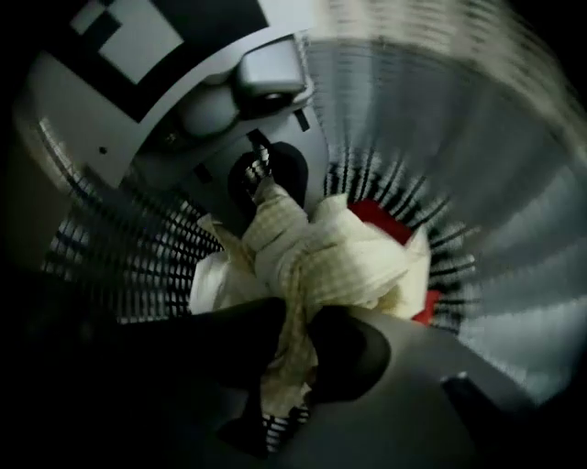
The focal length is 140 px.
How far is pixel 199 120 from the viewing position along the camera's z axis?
0.044 m
